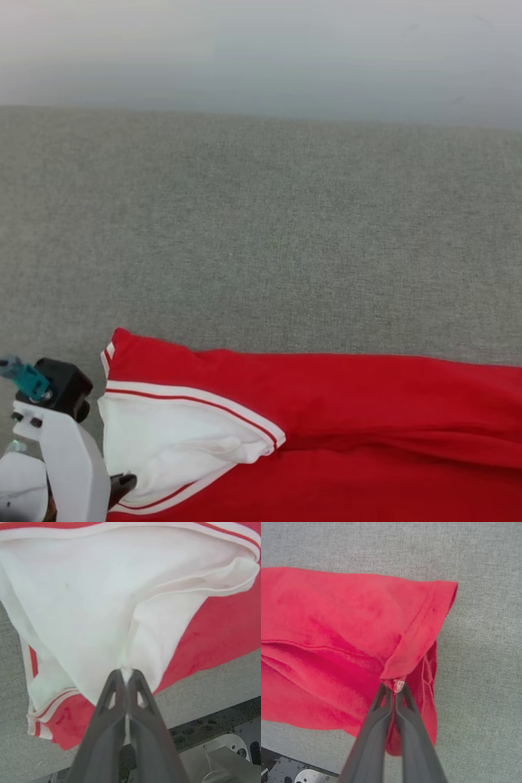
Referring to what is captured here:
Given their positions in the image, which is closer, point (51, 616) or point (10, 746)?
point (51, 616)

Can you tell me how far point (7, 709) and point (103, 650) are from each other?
82mm

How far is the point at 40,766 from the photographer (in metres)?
0.180

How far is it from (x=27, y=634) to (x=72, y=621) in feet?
0.092

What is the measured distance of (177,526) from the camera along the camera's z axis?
13.0cm

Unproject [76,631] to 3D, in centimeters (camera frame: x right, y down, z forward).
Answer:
(-2.8, -1.1, 12.9)

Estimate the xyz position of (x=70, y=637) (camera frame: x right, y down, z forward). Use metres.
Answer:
(-0.032, -0.008, 0.129)

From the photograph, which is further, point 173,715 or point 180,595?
point 173,715

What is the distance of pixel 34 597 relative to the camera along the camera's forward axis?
122 millimetres

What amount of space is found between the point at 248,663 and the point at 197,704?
0.056 m

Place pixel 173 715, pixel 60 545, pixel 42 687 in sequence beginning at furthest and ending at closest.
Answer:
pixel 173 715 → pixel 42 687 → pixel 60 545

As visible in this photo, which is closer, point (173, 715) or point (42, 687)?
point (42, 687)

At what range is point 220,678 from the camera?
0.672 ft

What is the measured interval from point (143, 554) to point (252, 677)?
0.150 meters

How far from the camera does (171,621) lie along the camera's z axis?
5.51 inches

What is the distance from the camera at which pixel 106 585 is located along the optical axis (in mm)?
128

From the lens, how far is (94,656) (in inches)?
5.16

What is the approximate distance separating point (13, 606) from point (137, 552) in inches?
2.87

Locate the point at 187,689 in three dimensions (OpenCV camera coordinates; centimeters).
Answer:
(4.5, 3.0, 19.9)

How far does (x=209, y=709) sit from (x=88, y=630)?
5.35 inches

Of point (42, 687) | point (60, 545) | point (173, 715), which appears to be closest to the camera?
point (60, 545)

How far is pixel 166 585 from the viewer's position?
0.136 m

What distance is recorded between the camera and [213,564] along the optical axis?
143mm
